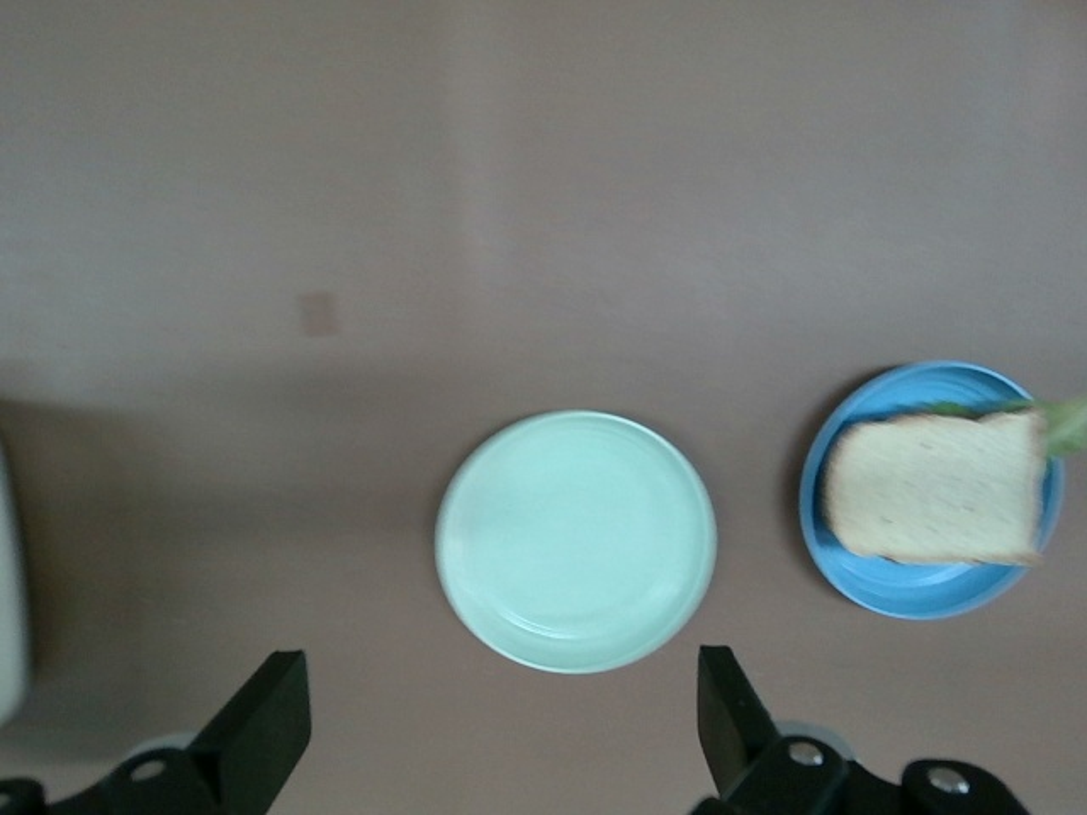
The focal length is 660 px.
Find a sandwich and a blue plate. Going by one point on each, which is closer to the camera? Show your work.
Sandwich: at (934, 489), depth ≈ 46.0 cm
Blue plate: at (899, 586), depth ≈ 50.9 cm
Comparison: 46.0 < 50.9
Closer: sandwich
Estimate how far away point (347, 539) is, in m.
0.49
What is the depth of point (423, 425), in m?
0.48
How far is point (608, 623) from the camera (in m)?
0.50
